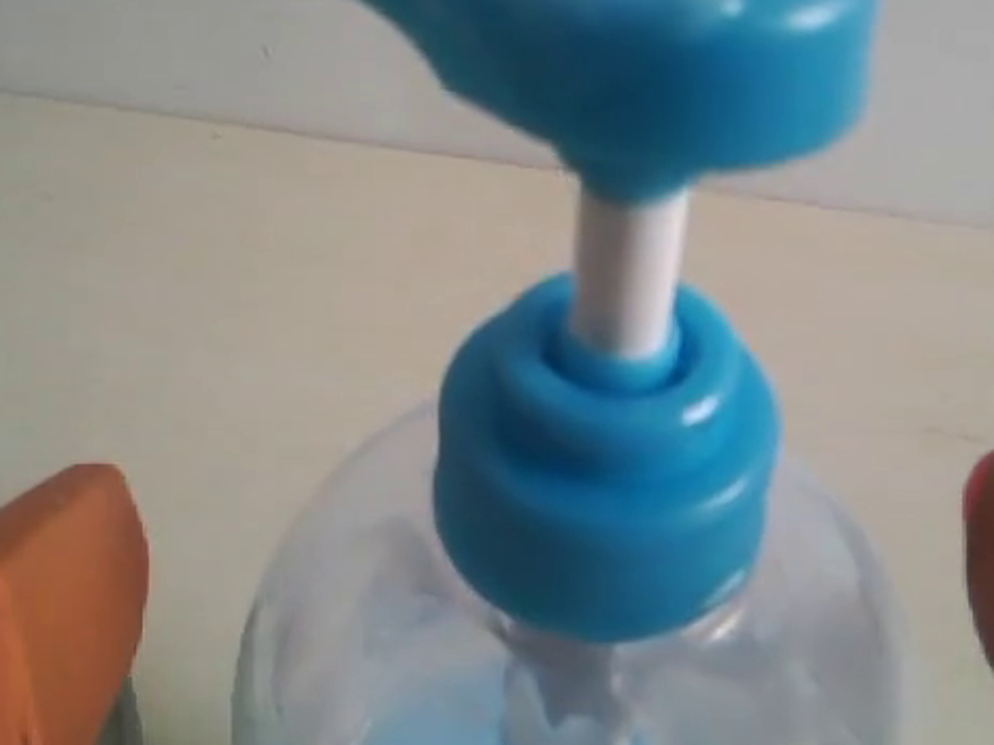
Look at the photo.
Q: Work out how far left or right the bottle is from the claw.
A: Right by 0.1 cm
